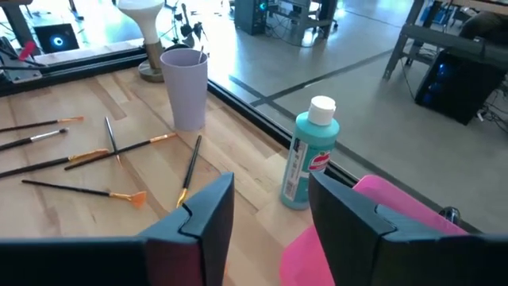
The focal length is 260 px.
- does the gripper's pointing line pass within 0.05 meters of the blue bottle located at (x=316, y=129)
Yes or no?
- No
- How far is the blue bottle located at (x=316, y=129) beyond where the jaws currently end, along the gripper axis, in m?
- Roughly 0.173 meters.
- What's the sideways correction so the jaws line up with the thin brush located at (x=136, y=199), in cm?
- Just about 17.0 centimeters to the left.
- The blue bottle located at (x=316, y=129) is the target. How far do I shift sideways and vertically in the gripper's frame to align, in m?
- Go 0.059 meters to the right and 0.033 meters down.
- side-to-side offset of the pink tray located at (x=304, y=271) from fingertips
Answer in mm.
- About 50 millimeters to the right, I think.
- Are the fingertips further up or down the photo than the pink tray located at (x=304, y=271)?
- The fingertips are further up in the photo.
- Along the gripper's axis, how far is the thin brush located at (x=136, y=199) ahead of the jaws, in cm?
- 20.6 centimeters along the approach axis.
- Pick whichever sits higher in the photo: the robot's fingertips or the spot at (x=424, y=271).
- In the photo, the robot's fingertips appear higher than the spot at (x=424, y=271).
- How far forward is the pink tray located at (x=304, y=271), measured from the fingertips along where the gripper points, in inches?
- I'd say 5.2 inches.
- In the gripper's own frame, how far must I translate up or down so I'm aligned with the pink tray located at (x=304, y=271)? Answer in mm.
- The TCP, moving up or down in the tool frame to center on the pink tray located at (x=304, y=271), needs to go 193 millimeters down.
